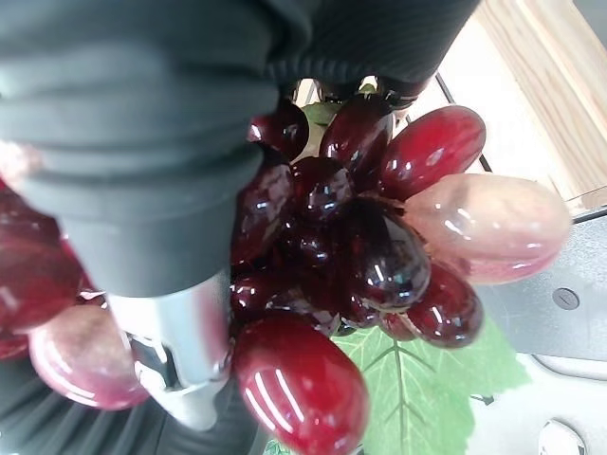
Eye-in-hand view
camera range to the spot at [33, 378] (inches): 4
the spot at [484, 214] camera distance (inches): 3
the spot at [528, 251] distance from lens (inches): 3
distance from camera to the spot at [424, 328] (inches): 4
